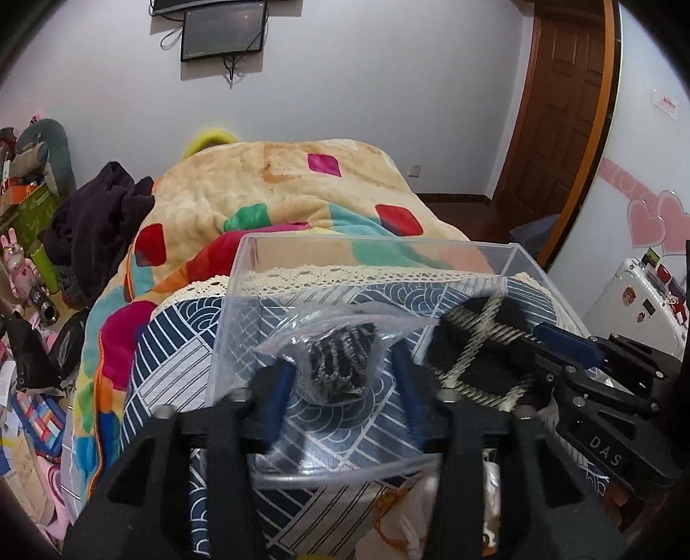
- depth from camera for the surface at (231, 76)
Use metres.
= 0.923
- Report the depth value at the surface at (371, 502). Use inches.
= 4.7
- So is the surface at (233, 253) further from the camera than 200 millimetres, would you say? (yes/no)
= yes
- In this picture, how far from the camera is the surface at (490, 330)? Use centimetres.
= 16.5
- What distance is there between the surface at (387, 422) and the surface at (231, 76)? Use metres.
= 1.452
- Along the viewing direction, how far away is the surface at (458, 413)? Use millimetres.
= 68
